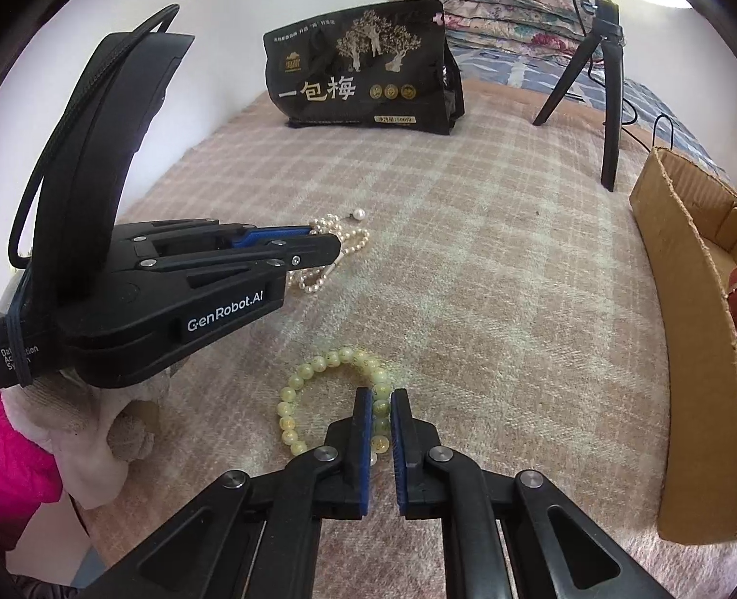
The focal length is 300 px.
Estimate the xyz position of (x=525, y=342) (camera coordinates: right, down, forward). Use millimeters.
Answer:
(79, 21, 133)

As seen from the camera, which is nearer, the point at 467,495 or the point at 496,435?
the point at 467,495

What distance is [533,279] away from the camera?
0.498 ft

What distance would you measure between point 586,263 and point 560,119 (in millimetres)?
271

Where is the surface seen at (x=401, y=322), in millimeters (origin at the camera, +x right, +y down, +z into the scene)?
(17, 12, 153)

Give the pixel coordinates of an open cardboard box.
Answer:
(682,291)

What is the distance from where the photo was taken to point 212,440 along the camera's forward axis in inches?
5.33

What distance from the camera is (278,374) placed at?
0.150m

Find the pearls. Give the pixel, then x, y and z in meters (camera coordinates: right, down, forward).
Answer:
(354, 238), at (-0.009, -0.040, 0.195)

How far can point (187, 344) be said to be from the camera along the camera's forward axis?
75 millimetres

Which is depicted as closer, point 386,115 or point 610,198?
point 610,198

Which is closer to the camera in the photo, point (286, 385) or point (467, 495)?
point (467, 495)

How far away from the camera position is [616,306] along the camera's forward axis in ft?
0.428

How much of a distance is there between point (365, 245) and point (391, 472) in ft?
0.442

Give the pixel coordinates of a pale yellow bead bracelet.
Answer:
(315, 368)

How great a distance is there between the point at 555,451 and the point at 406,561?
0.267 feet

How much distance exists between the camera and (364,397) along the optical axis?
0.355 feet

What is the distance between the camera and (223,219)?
0.800 feet

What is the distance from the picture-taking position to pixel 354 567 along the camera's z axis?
0.089m

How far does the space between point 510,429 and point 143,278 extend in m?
0.152
